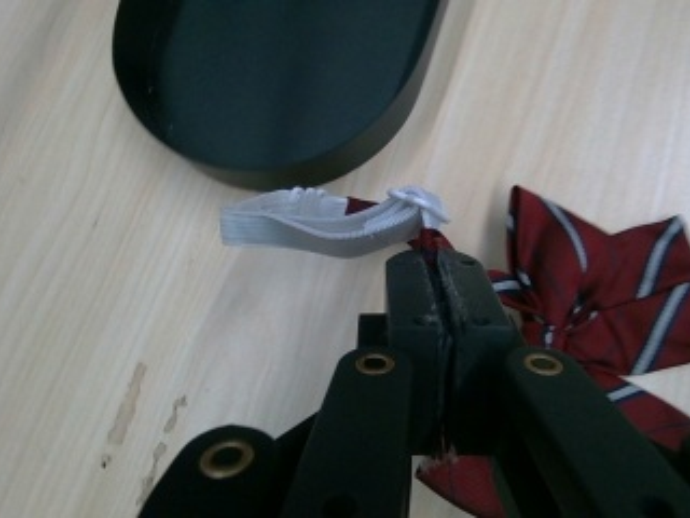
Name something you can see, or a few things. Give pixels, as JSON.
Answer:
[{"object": "dark red striped bow tie", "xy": [598, 292]}]

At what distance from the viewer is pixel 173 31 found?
0.870 ft

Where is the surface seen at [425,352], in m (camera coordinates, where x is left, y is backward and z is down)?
(-0.014, -0.080, 0.016)

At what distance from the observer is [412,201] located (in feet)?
0.46

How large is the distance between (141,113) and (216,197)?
5.4 cm

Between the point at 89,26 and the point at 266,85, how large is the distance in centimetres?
11.8

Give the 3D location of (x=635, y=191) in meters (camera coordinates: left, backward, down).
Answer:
(-0.135, -0.205, -0.032)

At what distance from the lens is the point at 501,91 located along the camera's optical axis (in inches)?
8.90

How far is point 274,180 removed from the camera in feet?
0.72

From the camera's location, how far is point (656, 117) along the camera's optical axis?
8.23 inches

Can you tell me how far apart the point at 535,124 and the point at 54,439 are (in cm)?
27.7

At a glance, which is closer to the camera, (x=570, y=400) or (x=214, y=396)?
(x=570, y=400)

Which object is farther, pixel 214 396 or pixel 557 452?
pixel 214 396

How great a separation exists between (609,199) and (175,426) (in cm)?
22.8

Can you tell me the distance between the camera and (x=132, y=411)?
0.761ft

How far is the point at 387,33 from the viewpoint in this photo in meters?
0.24

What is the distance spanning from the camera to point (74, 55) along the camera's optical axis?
0.916ft

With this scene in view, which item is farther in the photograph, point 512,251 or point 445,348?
point 512,251
